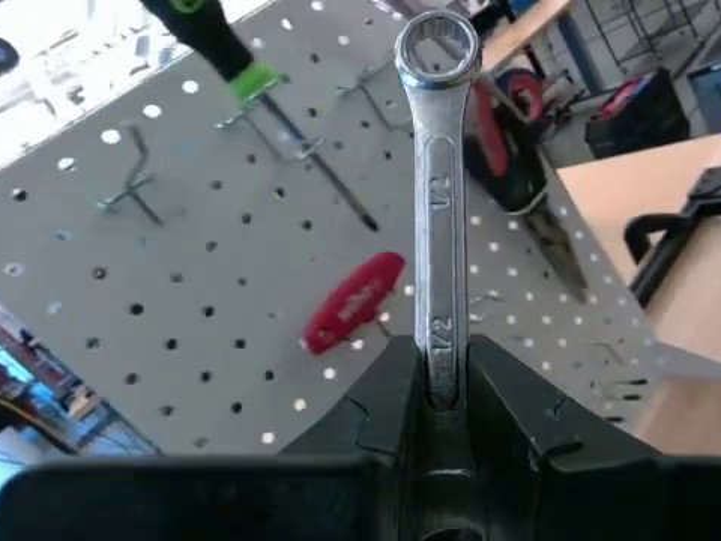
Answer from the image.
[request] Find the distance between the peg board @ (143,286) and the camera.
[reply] 26 centimetres.
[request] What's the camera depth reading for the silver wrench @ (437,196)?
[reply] 10 centimetres.
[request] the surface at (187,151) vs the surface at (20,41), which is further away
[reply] The surface at (20,41).
